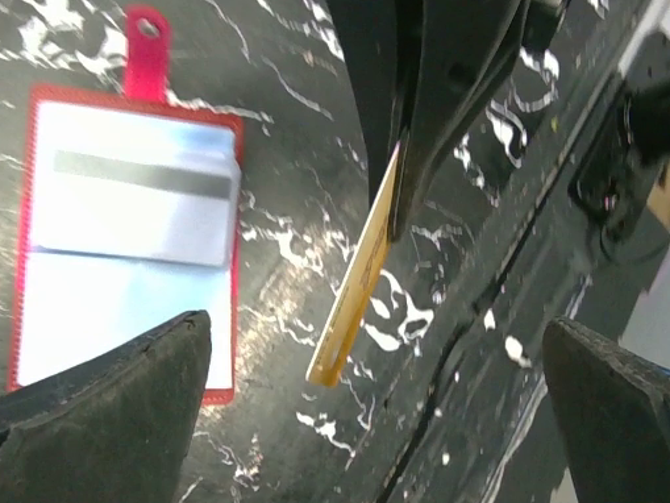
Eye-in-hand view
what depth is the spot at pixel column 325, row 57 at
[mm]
360 millimetres
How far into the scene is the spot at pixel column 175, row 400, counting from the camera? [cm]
12.6 centimetres
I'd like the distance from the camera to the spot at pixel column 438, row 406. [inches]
14.6 inches
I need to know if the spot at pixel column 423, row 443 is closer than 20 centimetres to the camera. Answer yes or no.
no
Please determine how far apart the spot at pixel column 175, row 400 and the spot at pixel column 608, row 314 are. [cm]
39.6 centimetres
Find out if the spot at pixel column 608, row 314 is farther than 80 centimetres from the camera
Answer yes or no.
no
